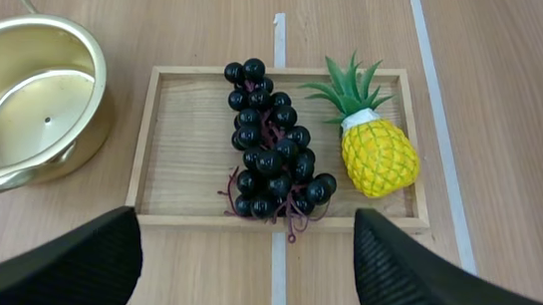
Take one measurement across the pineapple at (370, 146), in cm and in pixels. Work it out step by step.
True size: about 12.0 cm
Edge pixels: (339, 67), (389, 192)
Apparent size = sqrt((389 - 339)^2 + (192 - 67)^2) = 135 px
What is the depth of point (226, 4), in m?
0.464
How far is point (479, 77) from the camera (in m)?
0.419
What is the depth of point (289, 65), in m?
0.426
